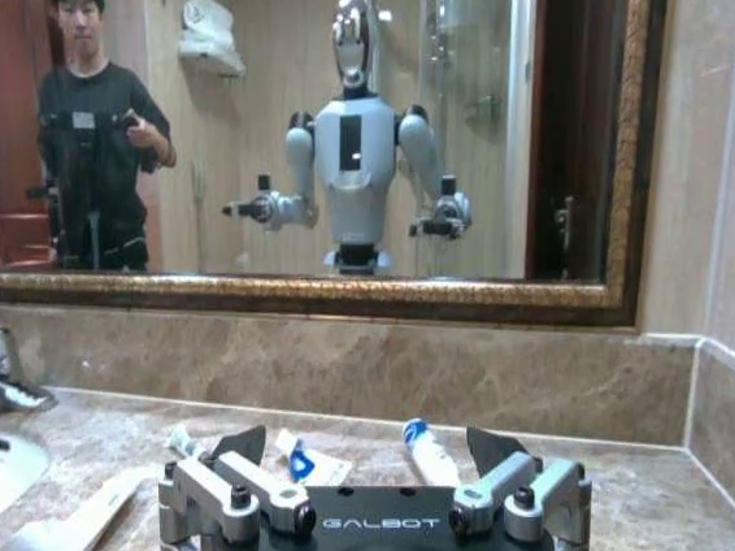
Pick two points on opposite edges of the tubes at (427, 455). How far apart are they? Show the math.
True size ≈ 4.4 cm
Edge pixels: (413, 466), (442, 446)
Size in the image = √((442 - 413)² + (466 - 446)²) = 35 px
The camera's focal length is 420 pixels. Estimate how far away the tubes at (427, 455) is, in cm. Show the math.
Depth = focal length · true size / size in the image = 420 · 4.4 / 35 = 52.8 cm
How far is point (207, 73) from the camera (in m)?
2.685
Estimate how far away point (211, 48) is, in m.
2.466
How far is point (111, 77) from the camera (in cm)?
173.4
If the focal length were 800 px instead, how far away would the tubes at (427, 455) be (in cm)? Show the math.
Depth = focal length · true size / size in the image = 800 · 4.4 / 35 = 100.6 cm
